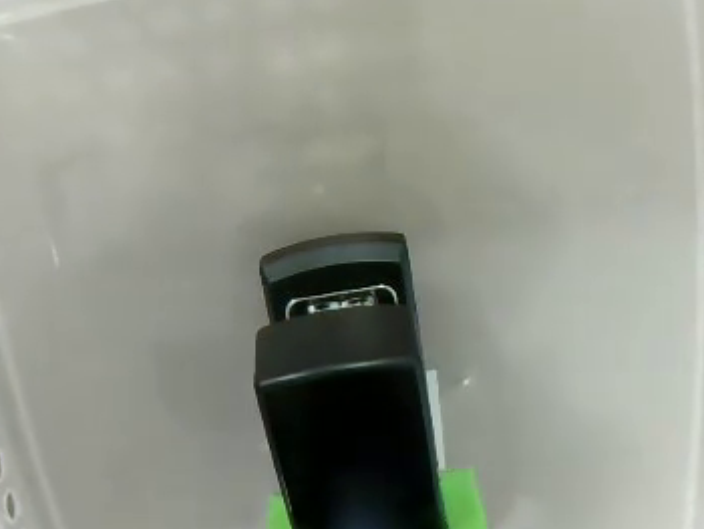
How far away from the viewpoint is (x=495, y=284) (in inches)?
6.83

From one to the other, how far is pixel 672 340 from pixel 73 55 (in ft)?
0.543

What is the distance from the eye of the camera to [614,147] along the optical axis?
169 millimetres

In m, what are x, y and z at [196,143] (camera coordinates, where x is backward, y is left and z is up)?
(-0.161, 0.035, 0.027)

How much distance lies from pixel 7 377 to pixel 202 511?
2.41 inches

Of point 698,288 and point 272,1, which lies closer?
point 272,1

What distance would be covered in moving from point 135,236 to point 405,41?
7.6 centimetres

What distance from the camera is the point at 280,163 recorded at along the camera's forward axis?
16.3 cm

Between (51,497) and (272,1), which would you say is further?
(51,497)

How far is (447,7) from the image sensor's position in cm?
15.8

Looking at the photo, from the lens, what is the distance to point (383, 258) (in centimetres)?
14.6

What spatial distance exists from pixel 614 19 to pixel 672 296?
0.238 ft

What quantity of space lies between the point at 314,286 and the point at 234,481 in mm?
64

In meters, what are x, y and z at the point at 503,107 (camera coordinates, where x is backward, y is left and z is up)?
(-0.165, -0.035, 0.037)

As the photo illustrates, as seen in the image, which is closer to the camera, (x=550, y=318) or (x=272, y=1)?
(x=272, y=1)

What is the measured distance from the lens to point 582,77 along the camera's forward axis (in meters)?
0.164

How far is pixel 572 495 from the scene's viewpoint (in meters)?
0.189

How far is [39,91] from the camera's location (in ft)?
0.508

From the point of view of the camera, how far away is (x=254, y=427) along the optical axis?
176 mm

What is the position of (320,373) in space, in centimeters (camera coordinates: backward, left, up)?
(-11.1, 0.5, -1.7)

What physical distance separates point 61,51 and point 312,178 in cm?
6.5
